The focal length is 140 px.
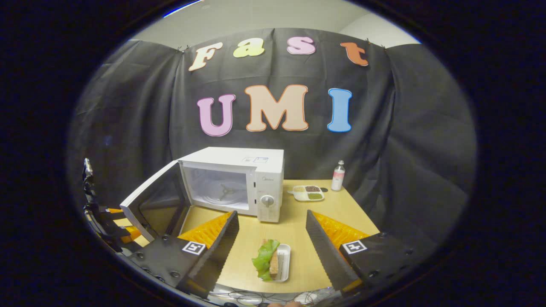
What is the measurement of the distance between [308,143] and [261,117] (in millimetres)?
339

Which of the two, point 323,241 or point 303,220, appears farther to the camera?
point 303,220

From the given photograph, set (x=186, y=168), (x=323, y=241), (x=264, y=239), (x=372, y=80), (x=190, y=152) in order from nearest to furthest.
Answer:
(x=323, y=241)
(x=264, y=239)
(x=186, y=168)
(x=372, y=80)
(x=190, y=152)

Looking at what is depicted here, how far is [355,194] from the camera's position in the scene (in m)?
0.90

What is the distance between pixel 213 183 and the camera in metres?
0.67

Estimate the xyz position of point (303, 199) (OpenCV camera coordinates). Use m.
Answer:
(0.152, 0.257, 0.659)

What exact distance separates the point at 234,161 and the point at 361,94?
2.894 feet

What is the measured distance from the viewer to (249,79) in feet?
2.39

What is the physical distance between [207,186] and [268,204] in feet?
1.22

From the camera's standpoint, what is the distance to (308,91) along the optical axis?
0.71 meters

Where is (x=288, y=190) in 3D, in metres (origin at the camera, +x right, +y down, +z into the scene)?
(0.082, 0.230, 0.764)

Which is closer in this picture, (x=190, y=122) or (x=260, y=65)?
(x=260, y=65)

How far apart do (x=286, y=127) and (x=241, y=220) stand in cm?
61.8

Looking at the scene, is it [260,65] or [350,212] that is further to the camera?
[260,65]

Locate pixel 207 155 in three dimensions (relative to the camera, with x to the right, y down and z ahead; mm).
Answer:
(-310, 0, 577)

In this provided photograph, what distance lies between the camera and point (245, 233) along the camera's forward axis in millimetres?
434

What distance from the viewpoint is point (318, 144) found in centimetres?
81.3

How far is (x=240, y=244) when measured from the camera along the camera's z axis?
0.37 m

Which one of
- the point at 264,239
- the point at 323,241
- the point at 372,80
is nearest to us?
the point at 323,241

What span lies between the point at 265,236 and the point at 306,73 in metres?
0.99

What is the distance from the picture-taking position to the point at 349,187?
87.8cm

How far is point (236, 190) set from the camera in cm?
65.3

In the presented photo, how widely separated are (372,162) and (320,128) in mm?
481
